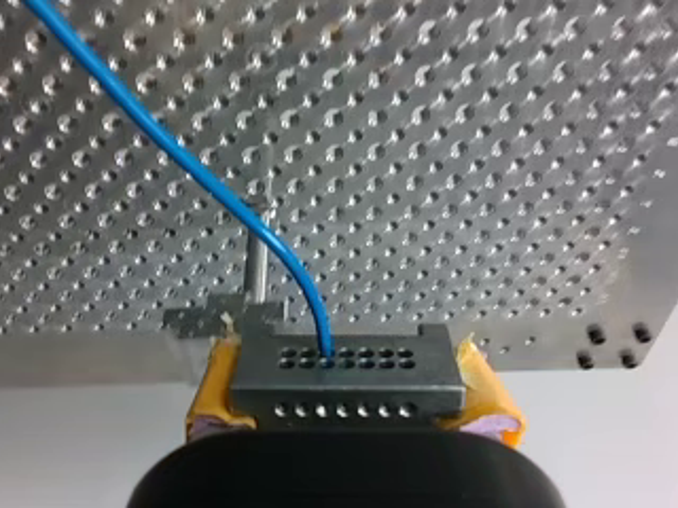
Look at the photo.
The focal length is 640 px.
Depth to the grey rectangular metal connector at 346,373, please.
Around 0.121 m.
Is the point at 471,420 in front of the small grey metal bracket at 202,316, as seen from the camera?
Yes.
Of the two, the point at 492,422 and the point at 513,56, which one is farther back?
It's the point at 513,56.
Check the photo: how much farther is the point at 130,307 than the point at 54,159?
Roughly 0.082 m.
What distance separates the point at 433,208 from the camera?
I'd estimate 0.338 m.
Can you tell how far the point at 401,75 is from the camera?
I'd say 0.281 m.
